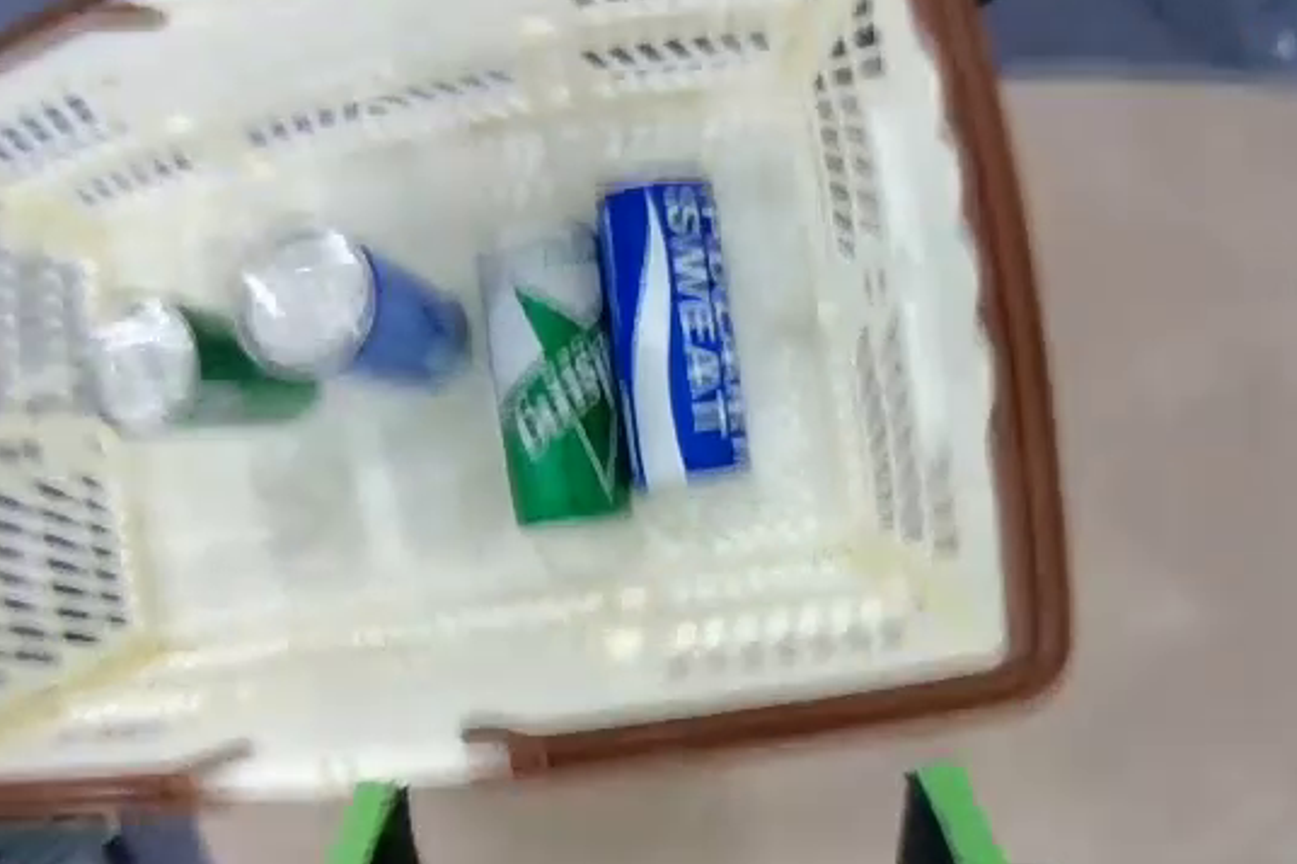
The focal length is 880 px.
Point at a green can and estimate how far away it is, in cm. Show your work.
Pixel: (555, 378)
Opposite edges: (533, 235), (574, 521)
Size in pixels = √((574 − 533)² + (521 − 235)²) = 289 px
Real size ≈ 11.9 cm
Depth = focal length × real size ÷ size in pixels = 880 × 11.9 ÷ 289 = 36.2 cm
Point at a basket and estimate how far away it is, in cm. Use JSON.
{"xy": [954, 439], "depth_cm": 23.0}
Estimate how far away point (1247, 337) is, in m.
0.39
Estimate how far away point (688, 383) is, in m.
0.35
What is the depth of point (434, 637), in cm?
37.9
